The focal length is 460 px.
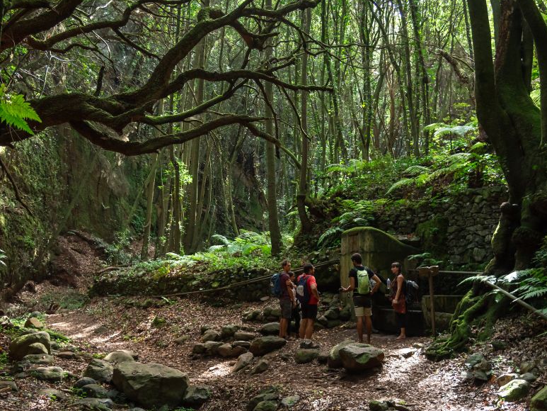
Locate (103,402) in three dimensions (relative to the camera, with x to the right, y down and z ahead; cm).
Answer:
(-177, 205, 477)

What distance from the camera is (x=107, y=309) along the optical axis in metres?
12.4

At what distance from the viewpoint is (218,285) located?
11360mm

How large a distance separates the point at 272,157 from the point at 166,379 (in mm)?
8049

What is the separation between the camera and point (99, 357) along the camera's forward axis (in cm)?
714

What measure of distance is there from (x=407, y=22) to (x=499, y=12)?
31.8ft

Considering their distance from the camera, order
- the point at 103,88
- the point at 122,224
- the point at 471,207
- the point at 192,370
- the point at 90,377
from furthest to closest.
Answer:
the point at 122,224 > the point at 103,88 > the point at 471,207 > the point at 192,370 > the point at 90,377

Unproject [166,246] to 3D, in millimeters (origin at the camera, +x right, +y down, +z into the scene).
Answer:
(-4214, 1604, 18188)

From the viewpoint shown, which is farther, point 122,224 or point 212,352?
point 122,224

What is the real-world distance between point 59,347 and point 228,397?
9.30 ft

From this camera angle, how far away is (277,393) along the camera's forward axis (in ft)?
17.2

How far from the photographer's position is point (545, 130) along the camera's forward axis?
6394 mm

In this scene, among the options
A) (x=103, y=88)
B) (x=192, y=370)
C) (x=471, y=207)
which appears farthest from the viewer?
(x=103, y=88)

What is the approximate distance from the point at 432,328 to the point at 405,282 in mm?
946

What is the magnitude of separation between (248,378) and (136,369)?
162cm

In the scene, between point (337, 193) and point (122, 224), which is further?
point (122, 224)

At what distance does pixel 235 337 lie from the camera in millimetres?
8414

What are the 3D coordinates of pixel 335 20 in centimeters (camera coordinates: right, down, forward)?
(191, -568, 1437)

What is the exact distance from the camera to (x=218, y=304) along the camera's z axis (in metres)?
11.1

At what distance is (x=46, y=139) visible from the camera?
56.6 ft

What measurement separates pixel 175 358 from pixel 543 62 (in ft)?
24.2

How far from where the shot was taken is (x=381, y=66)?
17.1 meters

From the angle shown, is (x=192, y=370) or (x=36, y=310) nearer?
(x=192, y=370)
